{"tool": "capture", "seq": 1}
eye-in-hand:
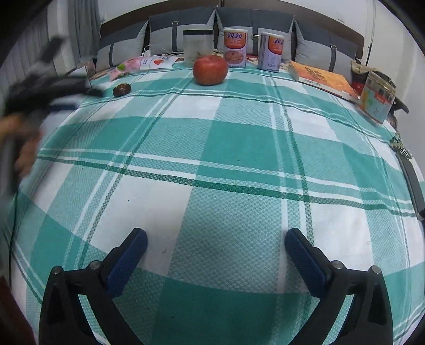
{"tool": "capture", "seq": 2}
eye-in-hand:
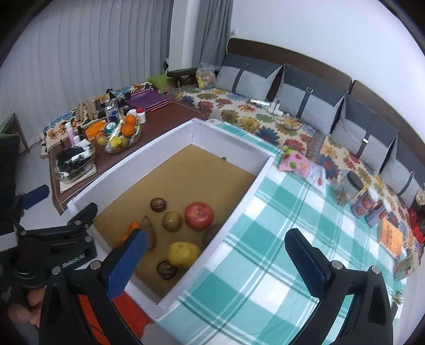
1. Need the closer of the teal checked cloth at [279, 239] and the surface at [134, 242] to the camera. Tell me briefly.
Closer: the surface at [134, 242]
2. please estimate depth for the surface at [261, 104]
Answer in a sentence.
I'd say 1.182 m.
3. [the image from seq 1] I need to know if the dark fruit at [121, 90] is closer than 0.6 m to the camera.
Yep
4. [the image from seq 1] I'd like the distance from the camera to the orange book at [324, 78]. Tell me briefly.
Roughly 0.317 m from the viewpoint.
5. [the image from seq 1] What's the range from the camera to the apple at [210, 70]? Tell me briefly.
Looks like 0.239 m.
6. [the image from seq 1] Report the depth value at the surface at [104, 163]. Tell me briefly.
Maybe 0.154 m.
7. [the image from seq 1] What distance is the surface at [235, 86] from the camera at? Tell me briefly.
Approximately 0.266 m.
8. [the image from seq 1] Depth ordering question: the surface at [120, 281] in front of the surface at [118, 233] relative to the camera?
Yep
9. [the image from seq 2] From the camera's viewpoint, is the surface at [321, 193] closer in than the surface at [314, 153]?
Yep
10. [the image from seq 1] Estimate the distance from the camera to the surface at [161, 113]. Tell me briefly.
Maybe 0.209 m.
